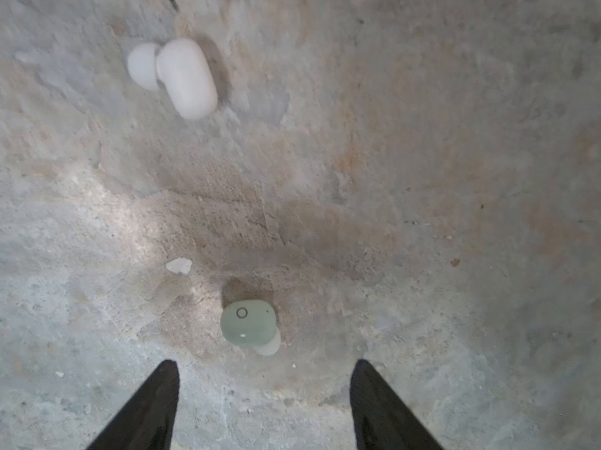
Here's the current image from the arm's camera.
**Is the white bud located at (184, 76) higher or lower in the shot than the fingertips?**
In the shot, the white bud located at (184, 76) appears higher than the fingertips.

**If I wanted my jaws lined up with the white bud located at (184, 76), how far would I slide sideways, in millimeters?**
24 mm left to line up with the white bud located at (184, 76).

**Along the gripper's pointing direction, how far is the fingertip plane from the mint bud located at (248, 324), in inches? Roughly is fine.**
1 in along the approach axis.

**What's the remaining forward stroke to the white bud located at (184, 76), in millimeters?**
31 mm more.

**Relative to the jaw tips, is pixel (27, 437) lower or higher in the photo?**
Pixel (27, 437) is lower in the photo.

